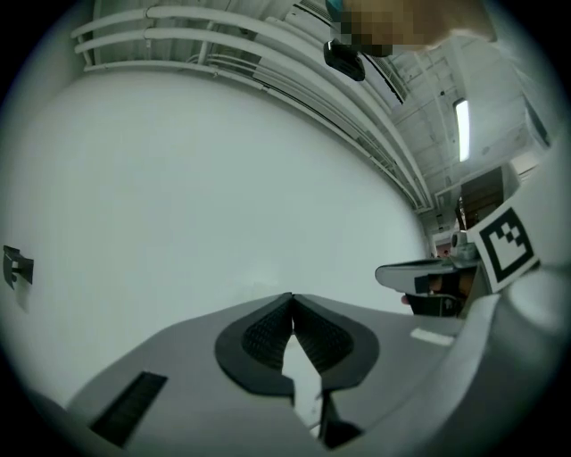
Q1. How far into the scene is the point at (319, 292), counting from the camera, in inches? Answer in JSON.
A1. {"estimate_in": 24}

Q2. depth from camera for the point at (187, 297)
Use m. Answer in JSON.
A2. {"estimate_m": 0.34}

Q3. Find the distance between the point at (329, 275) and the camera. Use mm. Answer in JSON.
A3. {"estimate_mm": 670}

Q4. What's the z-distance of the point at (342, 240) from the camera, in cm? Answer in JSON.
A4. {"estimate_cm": 81}

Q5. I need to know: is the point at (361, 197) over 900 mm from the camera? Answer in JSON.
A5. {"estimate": true}

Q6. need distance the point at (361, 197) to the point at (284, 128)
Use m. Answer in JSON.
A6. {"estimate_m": 0.89}

